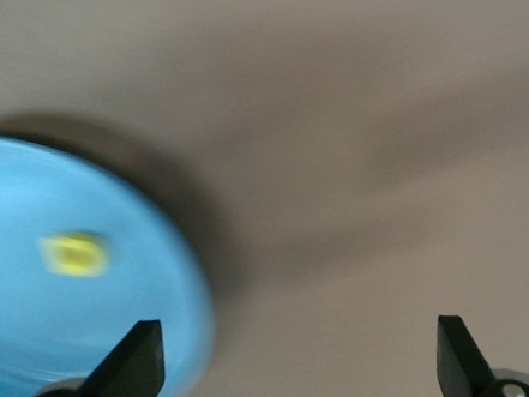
The camera is separated from the blue plate by 287 mm.
The actual length of the yellow letter is close to 37 mm.
